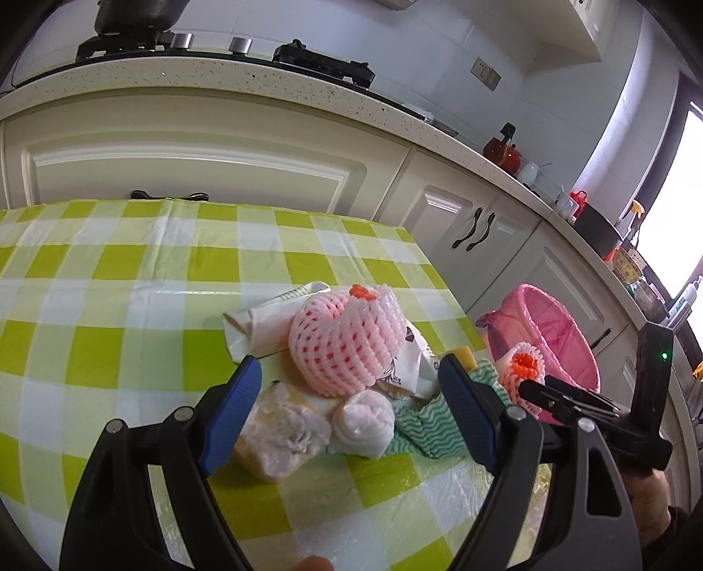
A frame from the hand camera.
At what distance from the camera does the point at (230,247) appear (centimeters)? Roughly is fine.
It's about 29 cm away.
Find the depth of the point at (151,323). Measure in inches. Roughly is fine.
I'd estimate 7 in.
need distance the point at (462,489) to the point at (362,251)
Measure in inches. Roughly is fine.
Straight line: 13 in.
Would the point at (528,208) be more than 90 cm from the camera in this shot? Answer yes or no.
No.
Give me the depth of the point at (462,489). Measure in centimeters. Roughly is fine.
It's about 19 cm away.
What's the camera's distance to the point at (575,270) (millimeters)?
The depth is 612 mm.
